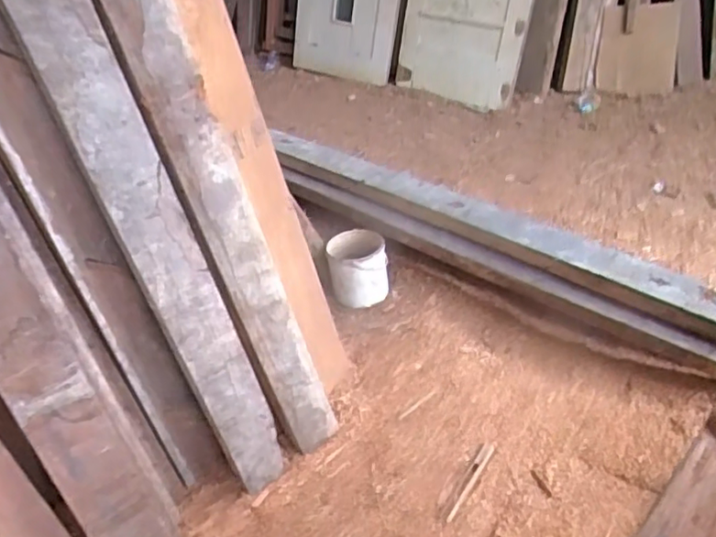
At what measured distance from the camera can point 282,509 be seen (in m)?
1.342

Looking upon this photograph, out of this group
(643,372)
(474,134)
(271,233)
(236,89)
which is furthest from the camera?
(474,134)

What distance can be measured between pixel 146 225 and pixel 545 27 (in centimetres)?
216.2

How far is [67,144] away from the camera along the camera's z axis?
990 millimetres

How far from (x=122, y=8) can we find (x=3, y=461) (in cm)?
83.5

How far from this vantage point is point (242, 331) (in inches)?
50.11

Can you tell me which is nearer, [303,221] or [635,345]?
[635,345]

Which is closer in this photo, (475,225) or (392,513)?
(392,513)

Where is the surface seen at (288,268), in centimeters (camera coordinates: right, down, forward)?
(-16.6, 0.1, 144.4)

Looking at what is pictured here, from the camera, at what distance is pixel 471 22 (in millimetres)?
2675

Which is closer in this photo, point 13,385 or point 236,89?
point 13,385

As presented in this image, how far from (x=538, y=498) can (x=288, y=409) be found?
589mm

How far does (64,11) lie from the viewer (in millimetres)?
912

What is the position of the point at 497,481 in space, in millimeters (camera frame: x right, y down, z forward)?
(317, 485, 1380)

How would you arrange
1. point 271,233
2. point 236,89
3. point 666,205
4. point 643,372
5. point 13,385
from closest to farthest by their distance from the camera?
point 13,385, point 236,89, point 271,233, point 643,372, point 666,205

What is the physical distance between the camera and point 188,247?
1.132m

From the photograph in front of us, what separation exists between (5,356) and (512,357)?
1.228m

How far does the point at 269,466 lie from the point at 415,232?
2.756ft

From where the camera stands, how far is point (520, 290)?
1.720 meters

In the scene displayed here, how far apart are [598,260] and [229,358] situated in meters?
0.976

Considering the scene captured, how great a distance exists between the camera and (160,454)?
4.472 feet

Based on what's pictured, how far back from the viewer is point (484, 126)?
106.57 inches

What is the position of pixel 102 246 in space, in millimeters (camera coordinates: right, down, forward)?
(-477, -40, 1131)
